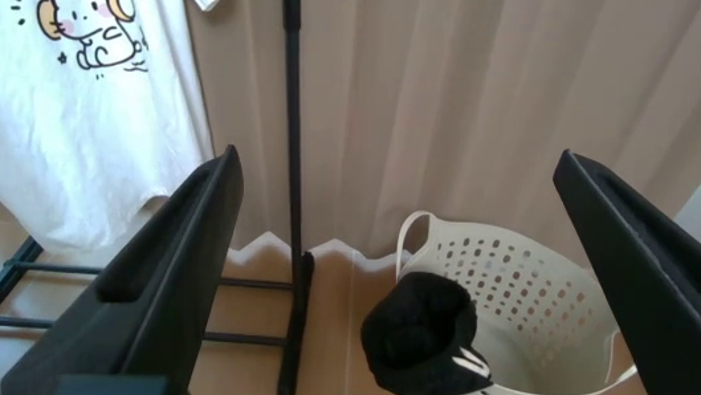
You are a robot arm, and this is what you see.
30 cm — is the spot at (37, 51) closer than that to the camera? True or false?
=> False.
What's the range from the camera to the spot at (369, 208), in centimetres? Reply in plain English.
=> In camera coordinates, the spot at (369, 208) has a depth of 112.8 cm.
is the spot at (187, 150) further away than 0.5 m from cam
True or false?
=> True.
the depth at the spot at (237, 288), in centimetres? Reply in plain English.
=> The estimated depth of the spot at (237, 288) from the camera is 117.3 cm.
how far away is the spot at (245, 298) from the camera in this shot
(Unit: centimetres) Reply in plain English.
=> The distance between the lens and the spot at (245, 298) is 114.8 cm.
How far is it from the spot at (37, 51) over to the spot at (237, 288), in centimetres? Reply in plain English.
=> A string stretched from the spot at (37, 51) to the spot at (237, 288) would measure 72.6 cm.
